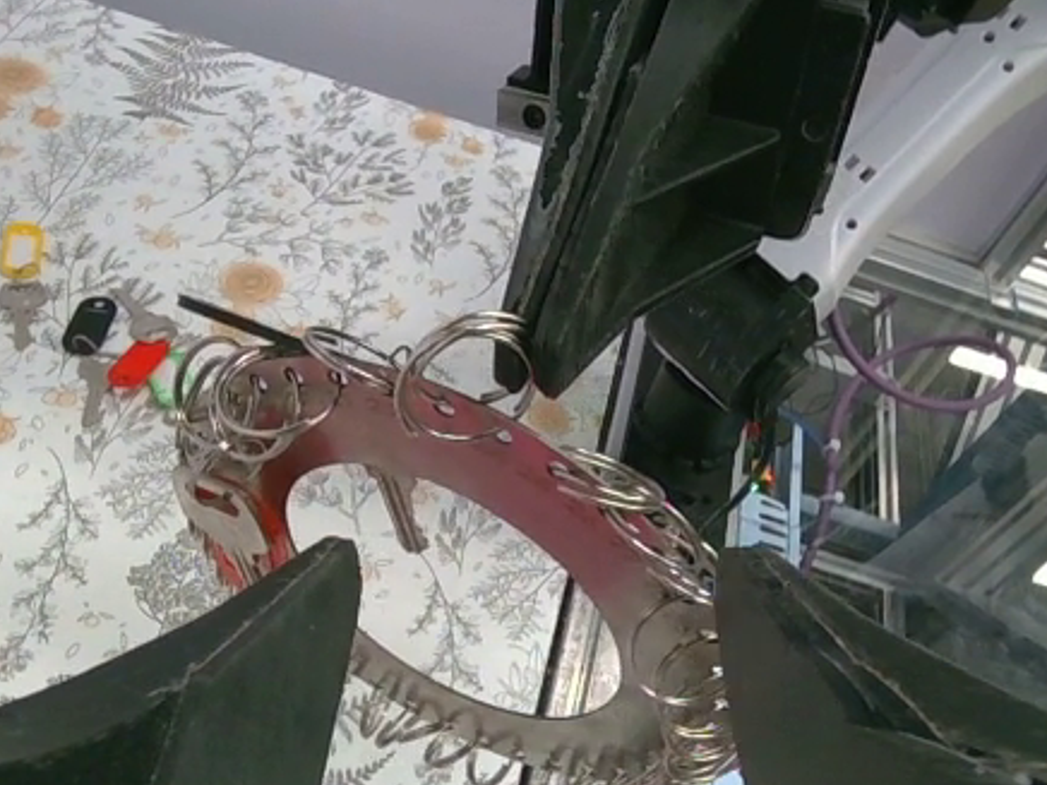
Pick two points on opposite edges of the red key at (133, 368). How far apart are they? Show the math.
Real size ≈ 3.8 cm
Opposite edges: (114, 388), (160, 342)
Size in pixels = √((160 - 114)² + (388 - 342)²) = 65 px
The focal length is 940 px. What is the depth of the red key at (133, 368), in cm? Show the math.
Distance = focal length · real size / size in pixels = 940 · 3.8 / 65 = 55.0 cm
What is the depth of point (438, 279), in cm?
64.1
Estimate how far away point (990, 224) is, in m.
0.784
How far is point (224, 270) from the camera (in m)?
0.601
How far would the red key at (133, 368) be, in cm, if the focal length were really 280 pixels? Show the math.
Distance = focal length · real size / size in pixels = 280 · 3.8 / 65 = 16.4 cm
